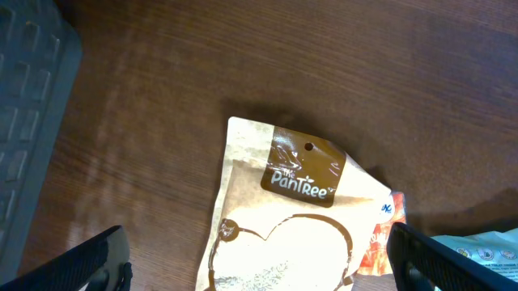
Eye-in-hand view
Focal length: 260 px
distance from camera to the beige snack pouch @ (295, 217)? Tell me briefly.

Roughly 10 inches.

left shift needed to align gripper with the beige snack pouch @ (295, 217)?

No.

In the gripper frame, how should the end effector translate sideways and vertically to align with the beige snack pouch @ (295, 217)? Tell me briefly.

It's 1 inch to the right and 4 inches down.

